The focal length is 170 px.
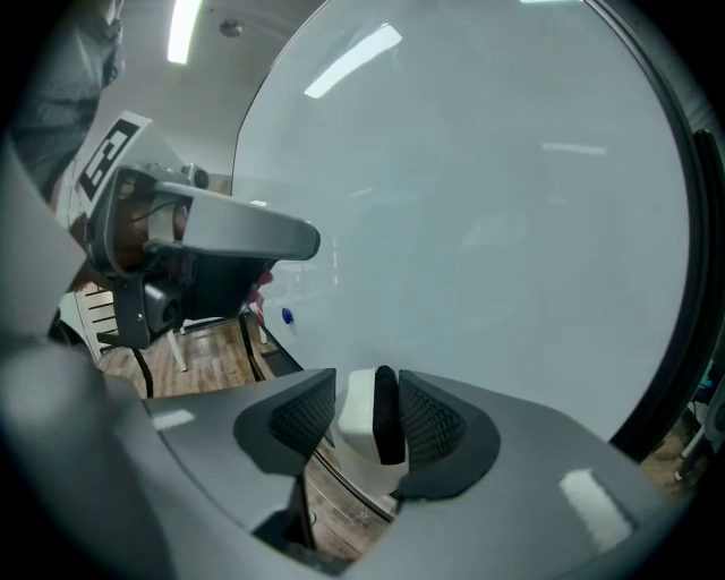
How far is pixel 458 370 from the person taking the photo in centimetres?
11.0

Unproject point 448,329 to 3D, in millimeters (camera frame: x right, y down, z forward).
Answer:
(60, 29, 114)

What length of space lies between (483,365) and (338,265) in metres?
0.16

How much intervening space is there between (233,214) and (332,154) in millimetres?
159

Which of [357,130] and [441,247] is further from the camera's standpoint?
[357,130]

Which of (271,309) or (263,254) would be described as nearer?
(263,254)

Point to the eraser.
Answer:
[370,428]

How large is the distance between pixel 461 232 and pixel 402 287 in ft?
0.20

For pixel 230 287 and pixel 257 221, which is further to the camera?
pixel 230 287

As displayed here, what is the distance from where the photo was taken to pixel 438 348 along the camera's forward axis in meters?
0.12

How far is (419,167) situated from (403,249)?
65mm

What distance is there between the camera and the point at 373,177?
14.0cm

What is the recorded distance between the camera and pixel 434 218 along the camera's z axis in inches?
4.36

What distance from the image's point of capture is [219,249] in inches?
2.83

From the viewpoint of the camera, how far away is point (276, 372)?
297 mm

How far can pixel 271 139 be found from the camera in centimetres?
29.0

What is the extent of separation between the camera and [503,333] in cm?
8.8

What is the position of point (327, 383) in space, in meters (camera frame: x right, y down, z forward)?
(-0.020, 0.052, 0.086)
